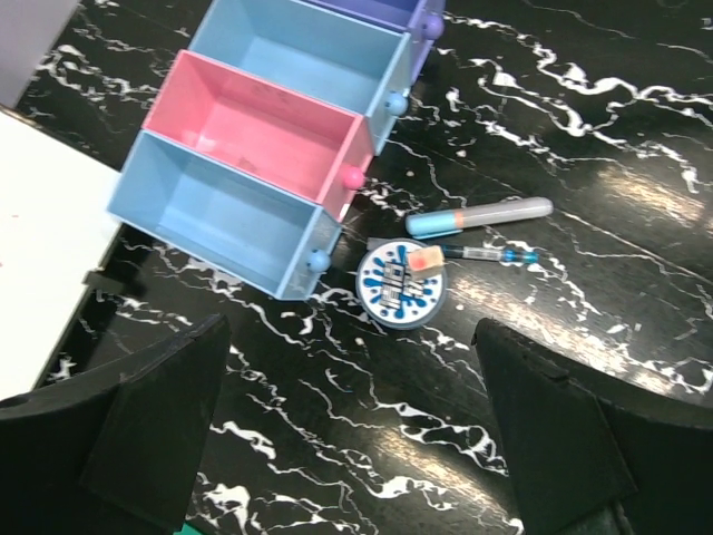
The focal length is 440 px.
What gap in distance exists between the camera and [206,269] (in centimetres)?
40.3

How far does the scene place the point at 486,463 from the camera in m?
0.348

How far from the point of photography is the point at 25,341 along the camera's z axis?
369mm

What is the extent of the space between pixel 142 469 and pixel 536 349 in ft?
0.318

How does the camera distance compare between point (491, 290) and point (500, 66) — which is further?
point (500, 66)

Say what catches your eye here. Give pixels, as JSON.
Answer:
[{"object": "purple bin", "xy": [390, 10]}]

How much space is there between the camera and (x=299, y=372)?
1.239 ft

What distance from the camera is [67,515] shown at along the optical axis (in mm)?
70

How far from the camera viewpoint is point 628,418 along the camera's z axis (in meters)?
0.069

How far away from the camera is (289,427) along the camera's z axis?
372 mm

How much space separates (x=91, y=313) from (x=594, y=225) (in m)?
0.463

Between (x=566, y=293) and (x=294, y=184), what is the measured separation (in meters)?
0.255

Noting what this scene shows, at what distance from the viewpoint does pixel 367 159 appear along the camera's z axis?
383 mm

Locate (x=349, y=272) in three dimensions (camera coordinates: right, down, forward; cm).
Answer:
(-0.8, 0.1, 38.5)

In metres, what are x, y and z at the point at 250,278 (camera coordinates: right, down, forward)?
(-0.084, 0.005, 0.339)

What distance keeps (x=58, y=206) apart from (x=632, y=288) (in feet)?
1.584

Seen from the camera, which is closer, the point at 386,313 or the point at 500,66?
the point at 386,313

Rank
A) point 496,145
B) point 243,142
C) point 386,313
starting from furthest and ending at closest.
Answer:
point 243,142, point 496,145, point 386,313
